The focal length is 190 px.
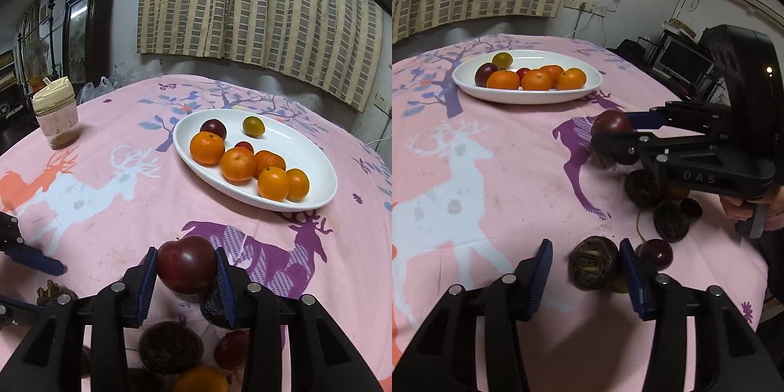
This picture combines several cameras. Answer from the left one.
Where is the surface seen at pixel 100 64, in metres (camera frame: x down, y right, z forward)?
(-1.108, -0.766, 1.108)

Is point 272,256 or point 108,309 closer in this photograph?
point 108,309

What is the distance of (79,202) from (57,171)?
0.311 feet

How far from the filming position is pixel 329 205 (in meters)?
0.223

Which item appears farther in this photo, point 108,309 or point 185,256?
point 185,256

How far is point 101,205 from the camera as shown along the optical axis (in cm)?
19.2

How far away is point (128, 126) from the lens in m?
0.317

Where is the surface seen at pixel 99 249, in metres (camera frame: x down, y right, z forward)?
(0.050, -0.092, 0.156)

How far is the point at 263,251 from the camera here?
168 mm

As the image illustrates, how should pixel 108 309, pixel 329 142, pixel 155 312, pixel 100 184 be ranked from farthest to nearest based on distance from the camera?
pixel 329 142
pixel 100 184
pixel 155 312
pixel 108 309

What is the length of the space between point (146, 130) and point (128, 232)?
0.686ft

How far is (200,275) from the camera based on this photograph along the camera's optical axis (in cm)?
9.7

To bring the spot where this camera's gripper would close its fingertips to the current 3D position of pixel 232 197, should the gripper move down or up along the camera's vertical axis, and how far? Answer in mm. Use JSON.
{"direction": "up", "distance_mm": 42}

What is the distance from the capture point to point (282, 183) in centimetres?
18.3

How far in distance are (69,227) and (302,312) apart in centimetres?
21.3

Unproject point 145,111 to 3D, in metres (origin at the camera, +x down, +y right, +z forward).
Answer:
(-0.186, -0.108, 0.368)

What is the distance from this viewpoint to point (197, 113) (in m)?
0.306

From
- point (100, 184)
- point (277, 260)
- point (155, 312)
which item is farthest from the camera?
point (100, 184)

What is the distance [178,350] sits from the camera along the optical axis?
9.0 cm

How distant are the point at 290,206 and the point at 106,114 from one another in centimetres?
40.3

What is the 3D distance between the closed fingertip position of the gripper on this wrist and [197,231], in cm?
5.3

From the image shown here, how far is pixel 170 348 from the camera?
0.296 ft

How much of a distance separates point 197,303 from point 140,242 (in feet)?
0.251

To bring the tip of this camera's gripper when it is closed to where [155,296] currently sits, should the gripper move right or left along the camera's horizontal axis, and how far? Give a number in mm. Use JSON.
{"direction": "left", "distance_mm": 27}

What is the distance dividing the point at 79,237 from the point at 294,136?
0.381 m

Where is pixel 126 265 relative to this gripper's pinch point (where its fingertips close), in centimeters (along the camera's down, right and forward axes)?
(1.8, -5.7, 2.2)

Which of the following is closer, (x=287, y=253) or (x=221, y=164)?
(x=287, y=253)
